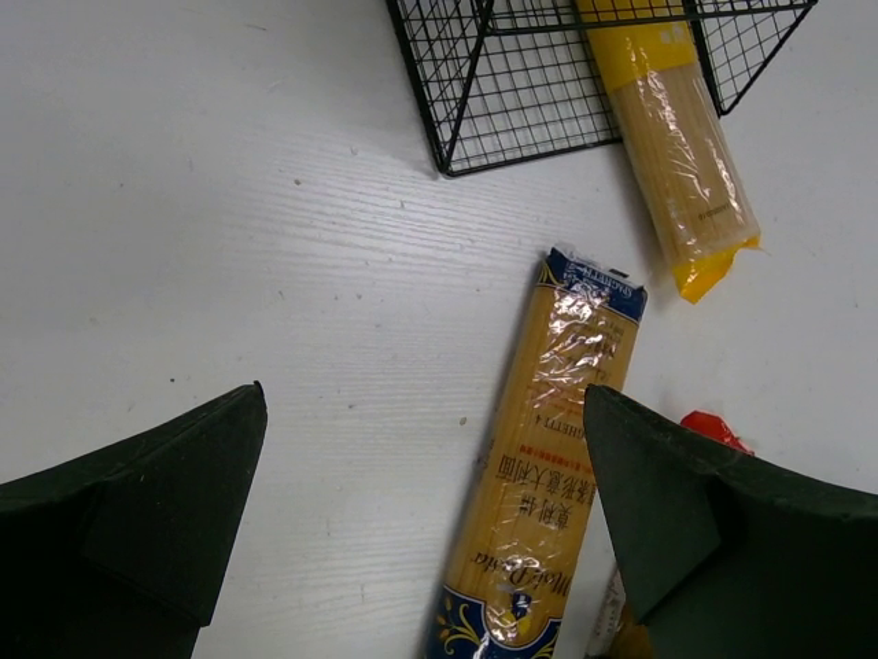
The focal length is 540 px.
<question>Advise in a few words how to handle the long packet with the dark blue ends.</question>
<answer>Grip gently across its middle; avoid bending</answer>
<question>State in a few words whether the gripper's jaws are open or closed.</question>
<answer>Open, with nothing gripped</answer>
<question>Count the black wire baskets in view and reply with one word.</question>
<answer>One</answer>
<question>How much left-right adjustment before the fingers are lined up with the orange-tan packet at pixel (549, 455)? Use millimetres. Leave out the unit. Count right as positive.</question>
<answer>71</answer>
